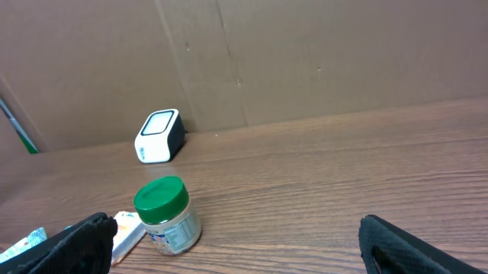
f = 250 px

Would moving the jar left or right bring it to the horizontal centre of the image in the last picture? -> right
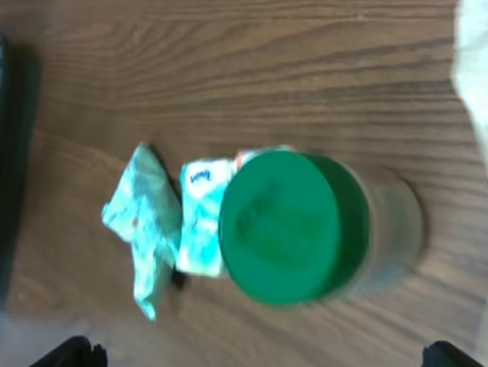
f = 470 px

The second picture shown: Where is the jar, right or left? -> right
